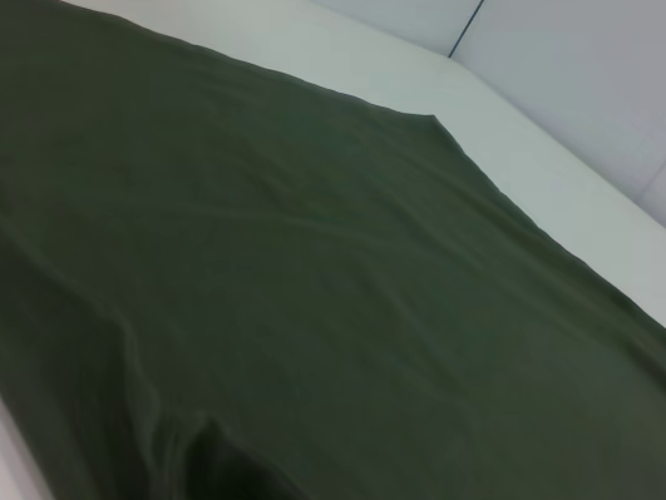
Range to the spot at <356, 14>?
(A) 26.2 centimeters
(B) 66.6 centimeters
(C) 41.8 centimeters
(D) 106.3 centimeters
D
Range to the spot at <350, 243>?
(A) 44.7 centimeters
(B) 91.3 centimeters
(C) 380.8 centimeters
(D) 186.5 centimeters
A
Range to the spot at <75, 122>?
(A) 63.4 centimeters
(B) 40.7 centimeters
B
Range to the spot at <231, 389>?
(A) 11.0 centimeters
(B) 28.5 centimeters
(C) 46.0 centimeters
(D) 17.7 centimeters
B
